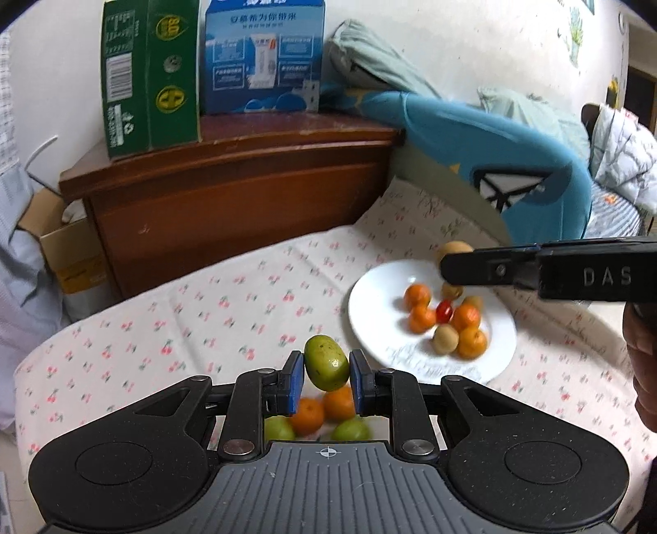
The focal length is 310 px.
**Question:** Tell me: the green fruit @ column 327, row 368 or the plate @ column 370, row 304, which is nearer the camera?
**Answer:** the green fruit

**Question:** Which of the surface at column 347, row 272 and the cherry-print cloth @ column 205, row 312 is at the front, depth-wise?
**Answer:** the cherry-print cloth @ column 205, row 312

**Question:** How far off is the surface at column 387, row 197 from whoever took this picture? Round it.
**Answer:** about 48 cm

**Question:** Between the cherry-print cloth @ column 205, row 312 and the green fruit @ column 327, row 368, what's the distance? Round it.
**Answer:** about 22 cm

